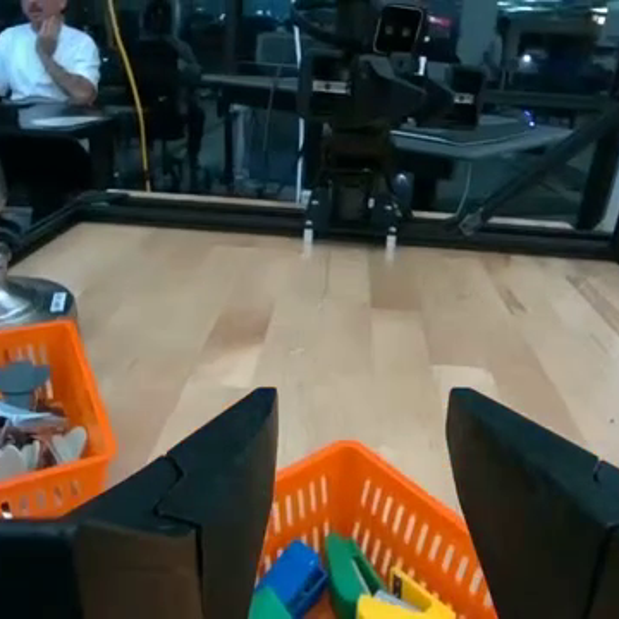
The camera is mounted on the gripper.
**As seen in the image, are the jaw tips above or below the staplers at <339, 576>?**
Above.

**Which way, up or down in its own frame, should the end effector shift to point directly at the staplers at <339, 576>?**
Down.

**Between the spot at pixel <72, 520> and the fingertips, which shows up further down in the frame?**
The spot at pixel <72, 520>.

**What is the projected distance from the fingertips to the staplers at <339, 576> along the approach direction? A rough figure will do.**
Around 4 in.

